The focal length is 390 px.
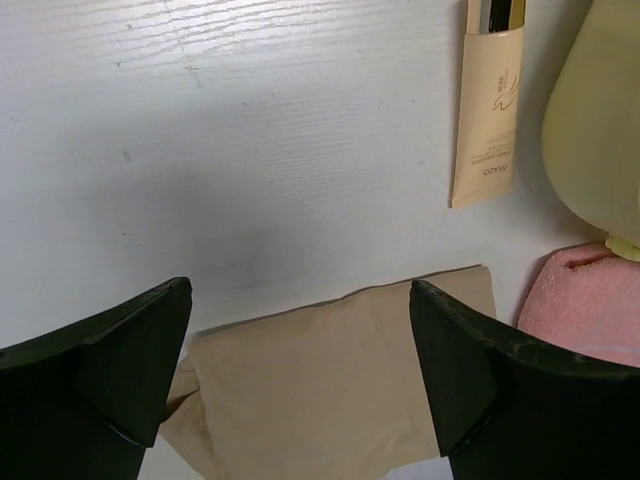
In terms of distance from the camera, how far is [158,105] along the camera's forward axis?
0.23 meters

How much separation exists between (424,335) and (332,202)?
16.8 centimetres

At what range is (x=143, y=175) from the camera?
24.8 centimetres

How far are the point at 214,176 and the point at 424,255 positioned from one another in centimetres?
17.8

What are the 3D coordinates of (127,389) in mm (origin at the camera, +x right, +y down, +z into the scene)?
(-48, 38, 102)

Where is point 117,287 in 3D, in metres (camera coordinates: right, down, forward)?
(-0.138, 0.031, 0.276)

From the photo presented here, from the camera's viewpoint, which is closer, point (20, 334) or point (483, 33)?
point (483, 33)

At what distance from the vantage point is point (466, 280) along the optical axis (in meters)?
0.33

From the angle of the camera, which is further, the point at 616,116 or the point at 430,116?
the point at 430,116

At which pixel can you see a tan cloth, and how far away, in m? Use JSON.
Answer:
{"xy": [340, 380], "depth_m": 0.337}

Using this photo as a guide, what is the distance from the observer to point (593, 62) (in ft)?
0.74

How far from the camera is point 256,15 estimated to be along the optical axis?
226 millimetres

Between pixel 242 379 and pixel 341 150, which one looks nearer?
pixel 341 150

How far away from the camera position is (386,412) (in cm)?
36.6

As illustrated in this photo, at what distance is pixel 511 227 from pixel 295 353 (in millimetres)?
211

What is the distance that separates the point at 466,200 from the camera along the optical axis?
307 millimetres

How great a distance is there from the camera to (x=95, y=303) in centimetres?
27.7

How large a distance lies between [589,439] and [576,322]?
13.74 inches
